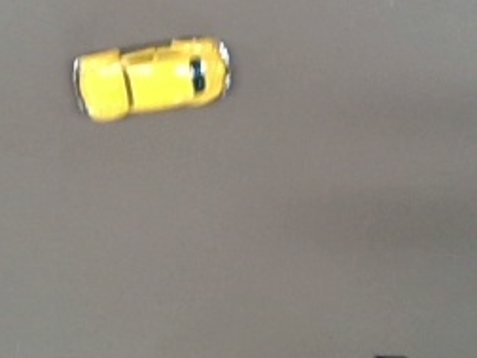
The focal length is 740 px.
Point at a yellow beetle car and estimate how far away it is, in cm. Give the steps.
Pixel: (182, 72)
Edge pixels: (77, 90), (230, 65)
Size in the image = sqrt((230 - 77)^2 + (90 - 65)^2) = 155 px
True size: about 11.2 cm
Distance from the camera = focal length * true size / size in the image = 740 * 11.2 / 155 = 53.5 cm
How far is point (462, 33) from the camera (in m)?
0.544
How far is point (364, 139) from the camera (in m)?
0.560
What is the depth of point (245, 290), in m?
0.586
